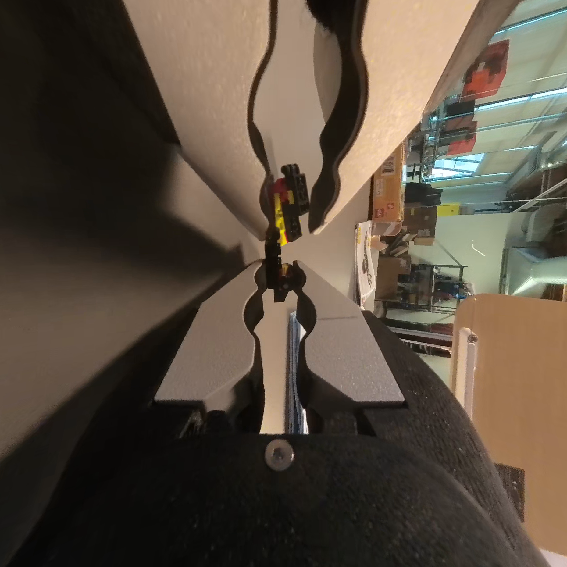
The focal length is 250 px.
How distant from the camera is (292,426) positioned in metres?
0.212

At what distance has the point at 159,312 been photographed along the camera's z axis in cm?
9.6

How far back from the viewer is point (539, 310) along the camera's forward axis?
375 mm

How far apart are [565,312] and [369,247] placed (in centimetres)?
29.6

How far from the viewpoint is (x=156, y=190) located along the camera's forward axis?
0.300ft

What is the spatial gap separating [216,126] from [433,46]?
0.171 ft

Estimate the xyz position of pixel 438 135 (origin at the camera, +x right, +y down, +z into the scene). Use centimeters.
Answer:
(239.2, -229.1, 382.8)

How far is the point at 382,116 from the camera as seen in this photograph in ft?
0.222

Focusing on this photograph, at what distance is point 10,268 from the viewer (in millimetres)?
60

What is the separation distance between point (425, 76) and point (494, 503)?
3.68 inches

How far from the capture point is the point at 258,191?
8.2 cm

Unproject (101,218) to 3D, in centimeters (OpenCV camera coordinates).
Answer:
(-5.7, -2.0, 7.6)

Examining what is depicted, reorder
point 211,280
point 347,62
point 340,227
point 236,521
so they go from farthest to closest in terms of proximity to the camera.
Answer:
1. point 340,227
2. point 211,280
3. point 347,62
4. point 236,521

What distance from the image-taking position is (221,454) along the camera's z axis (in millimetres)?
50

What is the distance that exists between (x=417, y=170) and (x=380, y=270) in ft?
11.122

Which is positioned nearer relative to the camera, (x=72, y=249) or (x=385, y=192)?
(x=72, y=249)

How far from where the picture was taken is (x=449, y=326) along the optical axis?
4.124 meters

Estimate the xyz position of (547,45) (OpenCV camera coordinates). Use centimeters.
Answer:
(326.8, -295.2, 308.9)

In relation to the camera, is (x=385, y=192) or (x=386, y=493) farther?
(x=385, y=192)

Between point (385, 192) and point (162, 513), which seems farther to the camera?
point (385, 192)

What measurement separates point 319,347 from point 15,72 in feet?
0.347

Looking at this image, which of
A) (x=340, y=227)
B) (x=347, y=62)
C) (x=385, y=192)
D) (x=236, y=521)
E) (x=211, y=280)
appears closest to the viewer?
(x=236, y=521)

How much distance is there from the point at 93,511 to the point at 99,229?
7.0cm
